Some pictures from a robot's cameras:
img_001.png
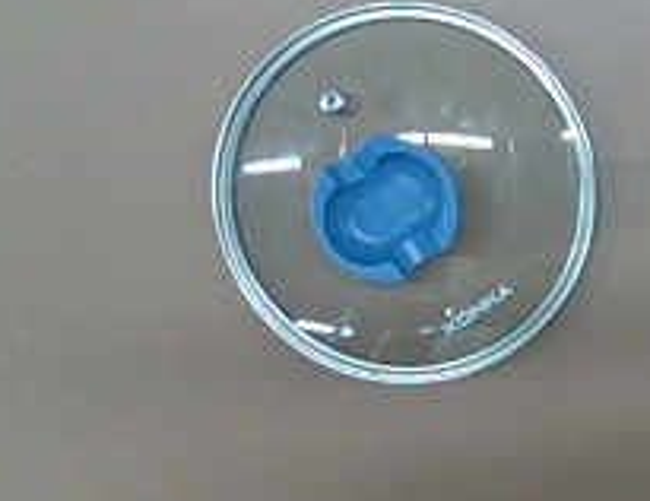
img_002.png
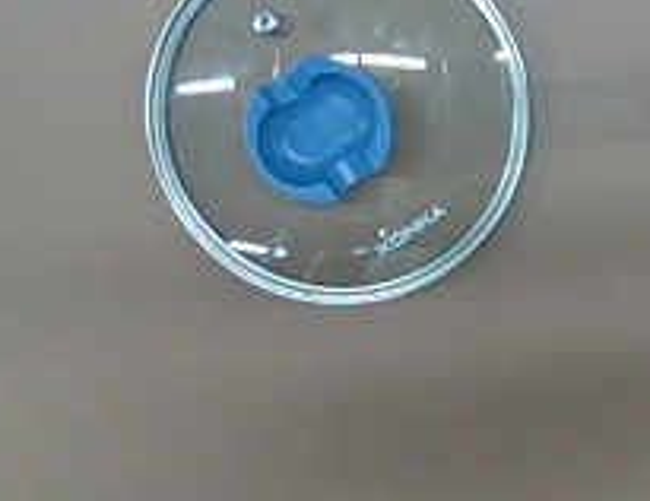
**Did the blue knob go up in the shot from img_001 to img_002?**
Yes.

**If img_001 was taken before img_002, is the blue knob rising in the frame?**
Yes.

